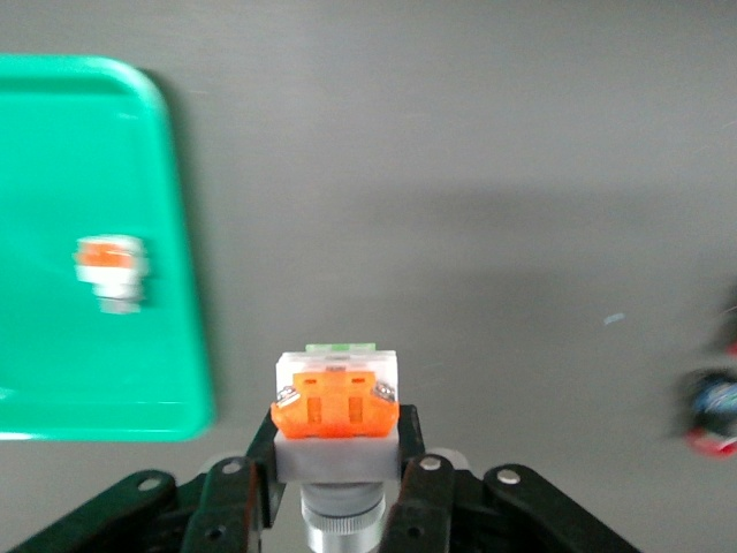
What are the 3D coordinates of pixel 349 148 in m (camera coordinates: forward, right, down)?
(0.352, -0.018, -0.105)

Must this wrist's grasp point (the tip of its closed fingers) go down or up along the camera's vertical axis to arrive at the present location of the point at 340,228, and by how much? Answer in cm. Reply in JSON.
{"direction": "up", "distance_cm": 10.7}

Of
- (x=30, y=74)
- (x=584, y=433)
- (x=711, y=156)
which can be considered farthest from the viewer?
(x=584, y=433)

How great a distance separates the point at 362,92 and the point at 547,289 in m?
0.23

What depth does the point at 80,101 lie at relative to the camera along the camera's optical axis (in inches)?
13.43

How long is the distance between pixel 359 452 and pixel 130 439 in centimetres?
38.5

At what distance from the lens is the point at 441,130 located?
34.6 cm

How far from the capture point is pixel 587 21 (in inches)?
12.50

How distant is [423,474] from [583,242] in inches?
12.67

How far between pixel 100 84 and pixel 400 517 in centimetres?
36.7

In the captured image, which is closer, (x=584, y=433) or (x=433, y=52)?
(x=433, y=52)

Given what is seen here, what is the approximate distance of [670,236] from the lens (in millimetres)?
373

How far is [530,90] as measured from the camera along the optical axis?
0.34m

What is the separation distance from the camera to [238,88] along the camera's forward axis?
33.7 cm

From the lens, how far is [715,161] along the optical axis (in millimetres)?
351

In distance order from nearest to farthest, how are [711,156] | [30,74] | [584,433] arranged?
[30,74], [711,156], [584,433]

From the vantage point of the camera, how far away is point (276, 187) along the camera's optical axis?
1.194 feet

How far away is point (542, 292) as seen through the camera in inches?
15.49

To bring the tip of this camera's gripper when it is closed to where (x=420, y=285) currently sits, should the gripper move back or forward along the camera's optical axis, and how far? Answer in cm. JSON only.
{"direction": "forward", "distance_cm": 22.9}

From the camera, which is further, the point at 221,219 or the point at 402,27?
the point at 221,219

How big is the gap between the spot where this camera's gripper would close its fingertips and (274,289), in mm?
251

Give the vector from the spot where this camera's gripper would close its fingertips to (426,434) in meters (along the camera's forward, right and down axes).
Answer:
(0.287, 0.066, 0.093)

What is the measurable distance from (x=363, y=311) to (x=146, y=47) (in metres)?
0.27

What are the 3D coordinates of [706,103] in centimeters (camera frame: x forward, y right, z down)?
(33.6, 25.4, -13.5)

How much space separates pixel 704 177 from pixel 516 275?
16.5cm

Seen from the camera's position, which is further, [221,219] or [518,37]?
[221,219]

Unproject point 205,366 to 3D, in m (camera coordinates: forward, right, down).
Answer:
(0.424, -0.159, 0.081)
